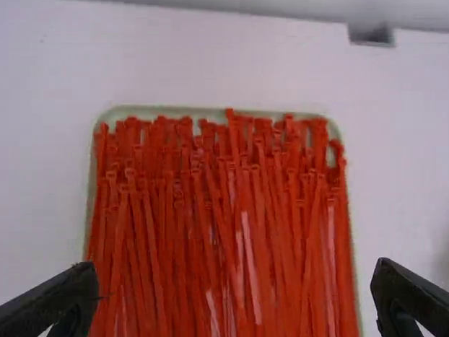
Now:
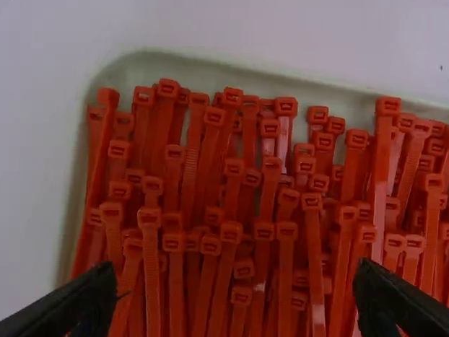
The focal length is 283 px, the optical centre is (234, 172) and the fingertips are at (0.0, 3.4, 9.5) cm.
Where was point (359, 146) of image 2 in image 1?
[222, 131]
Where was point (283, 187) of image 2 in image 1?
[191, 155]
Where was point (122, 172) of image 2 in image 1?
[114, 158]
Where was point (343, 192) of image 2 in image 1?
[220, 153]
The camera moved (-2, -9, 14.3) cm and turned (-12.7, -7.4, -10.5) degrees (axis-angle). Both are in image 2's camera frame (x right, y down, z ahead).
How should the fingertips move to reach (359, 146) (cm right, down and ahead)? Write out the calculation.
Match in image 1: (222, 131)
Lens distortion: small
Without the rotation = (222, 131) rotated by (12.7, 7.4, 10.5) degrees = (273, 65)
Parallax in x = 273 − 359 = -86 px
Pixels from centre = 273 − 234 = 39 px
Depth = (focal length × move right − pixels from centre × move ahead) / parallax = (283 × (-2) − 39 × 14.3) / (-86) = (-566 − 557.7) / (-86) = -1123.7 / (-86) = 13.1 cm
Right of the camera = (x − centre x) × depth / focal length = (359 − 234) × 13.1 / 283 = 5.8 cm
Down from the camera = (y − centre y) × depth / focal length = (146 − 172) × 13.1 / 283 = -1.2 cm
From the fingertips = (right, down, depth) − fingertips = (5.8, -1.2, 13.1) − (0.0, 3.4, 9.5) = (5.8, -4.6, 3.6) cm
Would closing now pinch that exact spot? no
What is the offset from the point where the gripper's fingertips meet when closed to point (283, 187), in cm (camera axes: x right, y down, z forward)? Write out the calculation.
Match in image 1: (191, 155)
Lens distortion: small
Without the rotation = (191, 155) rotated by (12.7, 7.4, 10.5) degrees = (237, 86)
Parallax in y = 86 − 187 = -101 px
Pixels from centre = 86 − 172 = -86 px
Depth = (focal length × move down − pixels from centre × move ahead) / parallax = (283 × (-9) − (-86) × 14.3) / (-101) = (-2547 − (-1229.8)) / (-101) = -1317.2 / (-101) = 13.0 cm
Right of the camera = (x − centre x) × depth / focal length = (283 − 234) × 13.0 / 283 = 2.3 cm
Down from the camera = (y − centre y) × depth / focal length = (187 − 172) × 13.0 / 283 = 0.7 cm
From the fingertips = (right, down, depth) − fingertips = (2.3, 0.7, 13.0) − (0.0, 3.4, 9.5) = (2.3, -2.7, 3.5) cm
Would closing now pinch that exact spot? no
